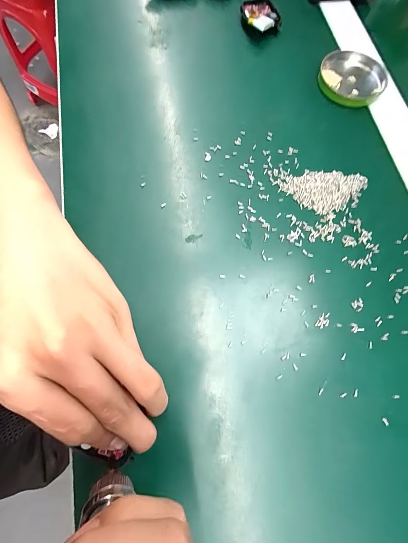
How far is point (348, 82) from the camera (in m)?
0.27
